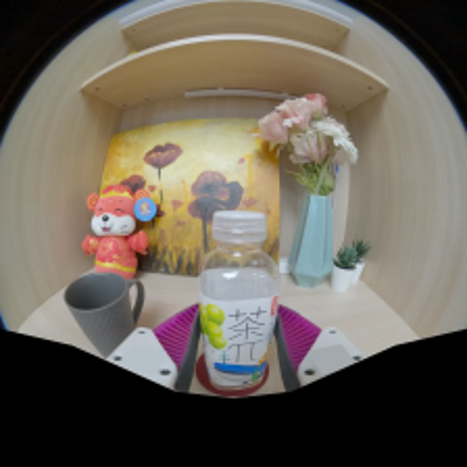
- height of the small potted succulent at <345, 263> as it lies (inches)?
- Approx. 3.8 in.
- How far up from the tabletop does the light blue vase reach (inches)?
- Approx. 7.7 in.
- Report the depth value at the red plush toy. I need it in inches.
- Approx. 12.9 in.
